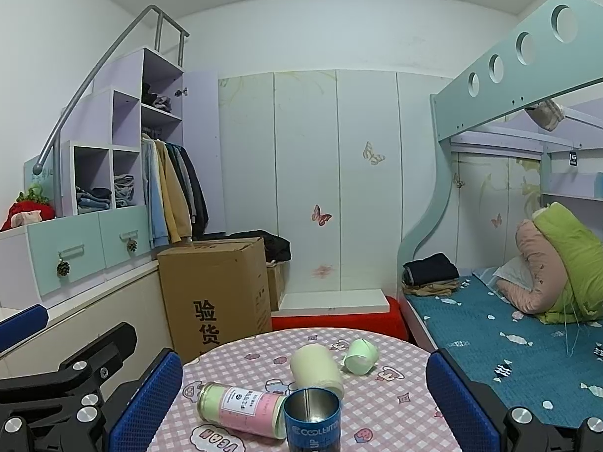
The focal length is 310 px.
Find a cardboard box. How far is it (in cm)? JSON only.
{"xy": [276, 271], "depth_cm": 174.3}
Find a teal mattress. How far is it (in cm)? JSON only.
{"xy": [504, 349], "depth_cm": 100.9}
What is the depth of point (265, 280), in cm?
153.6
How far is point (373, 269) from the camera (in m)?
1.956
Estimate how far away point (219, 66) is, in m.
1.712
